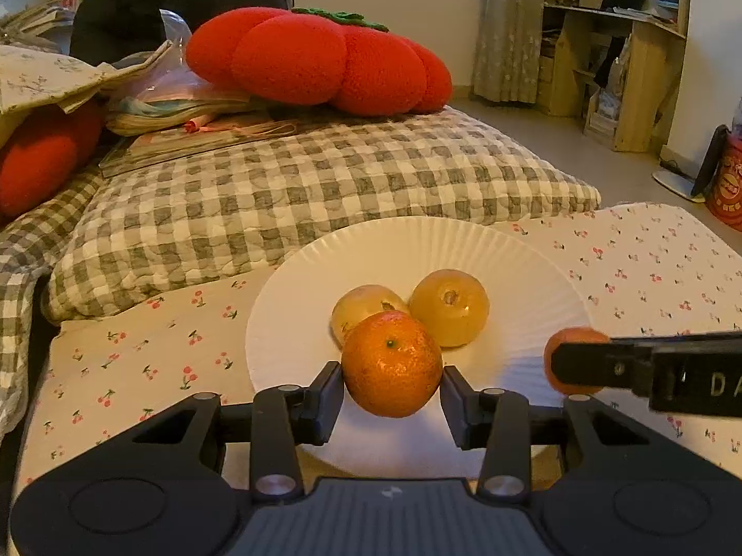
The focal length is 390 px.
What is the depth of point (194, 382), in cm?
23.4
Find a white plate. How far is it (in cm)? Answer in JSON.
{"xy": [533, 301], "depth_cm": 25.0}
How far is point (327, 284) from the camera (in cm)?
26.5
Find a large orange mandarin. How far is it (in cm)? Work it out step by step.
Position in the image: (392, 362)
Opposite edges: (359, 324), (422, 406)
Apparent size = √((422 - 359)² + (406 - 324)²) = 103 px
True size ≈ 3.9 cm
Depth = focal length · true size / apparent size = 390 · 3.9 / 103 = 14.8 cm
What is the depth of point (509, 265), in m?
0.274
